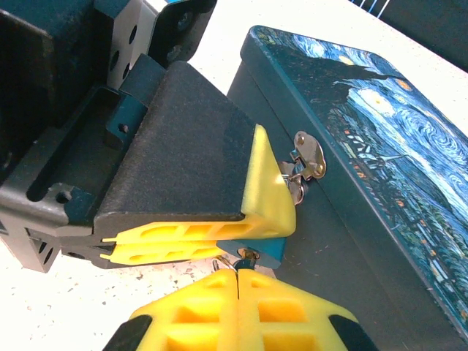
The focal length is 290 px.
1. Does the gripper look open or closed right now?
It isn't clear from this view whether the gripper is fully closed, though its yellow fingers look close together near the latch.
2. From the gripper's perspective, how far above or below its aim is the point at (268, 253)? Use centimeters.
up by 0.2
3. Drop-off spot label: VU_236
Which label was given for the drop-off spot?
The drop-off spot label is VU_236.
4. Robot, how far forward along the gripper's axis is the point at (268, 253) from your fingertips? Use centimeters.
1.3
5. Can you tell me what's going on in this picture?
Yellow and black gripper fingers are close to the metal latch of a dark box whose lid has a swirling, starry night painting on it, all on a speckled white surface.
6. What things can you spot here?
Dark box with painted lid, metal latch, yellow and black gripper parts, speckled white surface
